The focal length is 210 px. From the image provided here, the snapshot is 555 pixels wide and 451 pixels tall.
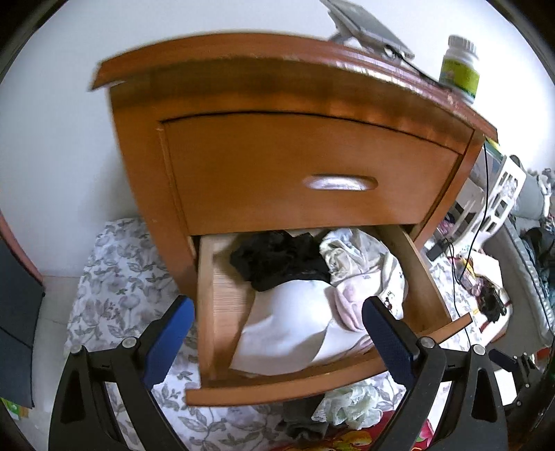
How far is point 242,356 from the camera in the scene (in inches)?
9.22

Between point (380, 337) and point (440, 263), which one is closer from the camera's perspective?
point (380, 337)

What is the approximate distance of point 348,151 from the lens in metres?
0.199

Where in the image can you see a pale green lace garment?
(350,402)

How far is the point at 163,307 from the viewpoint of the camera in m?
0.441

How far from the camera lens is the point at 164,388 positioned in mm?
317

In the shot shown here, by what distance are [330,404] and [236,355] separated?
19.2cm

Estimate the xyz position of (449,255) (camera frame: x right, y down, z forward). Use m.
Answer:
(0.685, 0.069, 0.640)

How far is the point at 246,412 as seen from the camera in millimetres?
313

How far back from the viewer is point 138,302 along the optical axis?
1.432ft

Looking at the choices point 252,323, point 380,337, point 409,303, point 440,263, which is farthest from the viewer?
point 440,263

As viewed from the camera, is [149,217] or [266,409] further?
[266,409]

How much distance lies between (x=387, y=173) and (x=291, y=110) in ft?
0.470

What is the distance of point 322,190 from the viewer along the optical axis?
237 millimetres

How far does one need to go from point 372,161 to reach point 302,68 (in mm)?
131

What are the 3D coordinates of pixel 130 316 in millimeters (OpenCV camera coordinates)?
(-360, 194, 408)

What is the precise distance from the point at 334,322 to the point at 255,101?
10.02 inches

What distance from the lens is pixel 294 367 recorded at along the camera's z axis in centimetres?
19.9

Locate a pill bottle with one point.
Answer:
[459,69]
